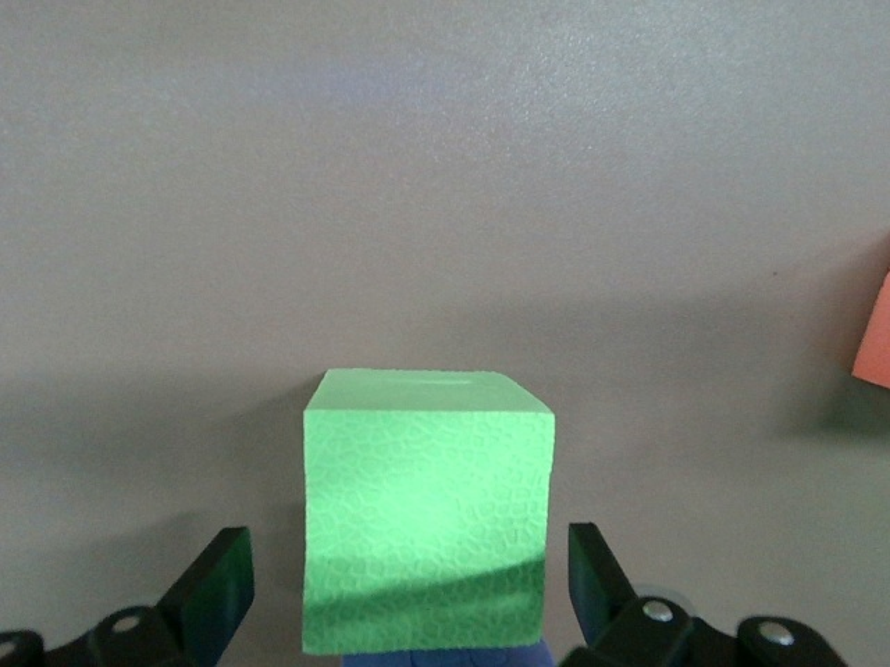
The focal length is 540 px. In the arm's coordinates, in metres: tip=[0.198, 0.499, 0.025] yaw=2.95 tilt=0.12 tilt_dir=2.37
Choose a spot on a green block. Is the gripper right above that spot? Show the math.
Green block: pixel (424, 506)
Where the gripper would land: (413, 531)
Error right in the image ≈ 0.002 m
Error up in the image ≈ 0.024 m
Image right, in the arm's axes = (cos(yaw), sin(yaw)) = (cos(2.95), sin(2.95)) = (-0.982, 0.190)
Image up, in the arm's axes = (-sin(yaw), cos(yaw)) = (-0.190, -0.982)
Move = error right · image right + error up · image up = 0.002 · (-0.982, 0.190) + 0.024 · (-0.190, -0.982) = (-0.007, -0.023) m
Goal = tip + move = (0.198, 0.499) + (-0.007, -0.023) = (0.191, 0.476) m
Distance to move = √((-0.007)² + (-0.023)²) = 0.024 m
Lined up (within 0.02 m)? 0.024 ≥ 0.02, so no
